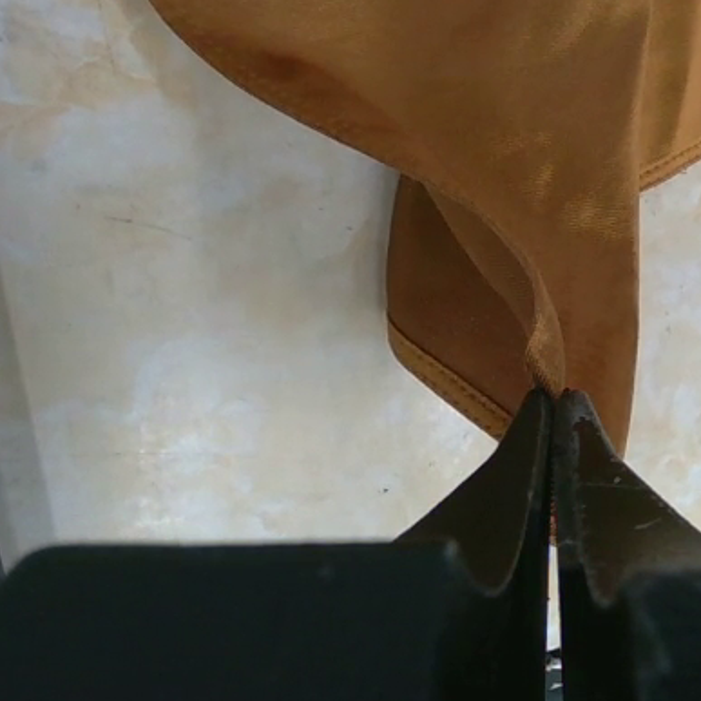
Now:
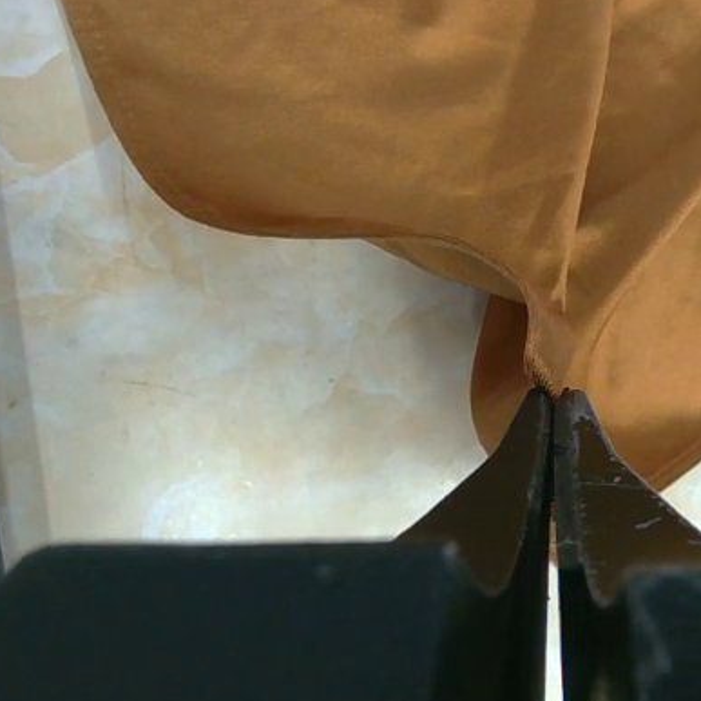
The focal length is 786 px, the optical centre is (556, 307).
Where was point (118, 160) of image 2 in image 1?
out of view
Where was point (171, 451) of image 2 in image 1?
[163, 303]
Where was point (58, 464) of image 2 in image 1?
[30, 312]
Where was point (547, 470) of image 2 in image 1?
on the gripper
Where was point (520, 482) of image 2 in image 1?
on the gripper
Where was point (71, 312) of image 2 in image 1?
[35, 128]
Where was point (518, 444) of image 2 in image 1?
on the gripper
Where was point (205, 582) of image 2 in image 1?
on the gripper
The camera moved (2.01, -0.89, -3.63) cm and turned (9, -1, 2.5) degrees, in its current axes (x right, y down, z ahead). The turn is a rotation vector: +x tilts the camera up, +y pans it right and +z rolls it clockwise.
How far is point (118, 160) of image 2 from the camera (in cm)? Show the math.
Match in image 1: out of view, so can't triangulate
Estimated depth ≈ 22.6 cm
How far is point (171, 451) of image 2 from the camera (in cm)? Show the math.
Match in image 1: (163, 303)
Lens distortion: small
Without the rotation = (163, 303) rotated by (-9, 1, -2.5) degrees = (178, 444)
Shift in x = 178 - 171 = 7 px, too small to triangulate
Estimated depth ≈ 23.7 cm
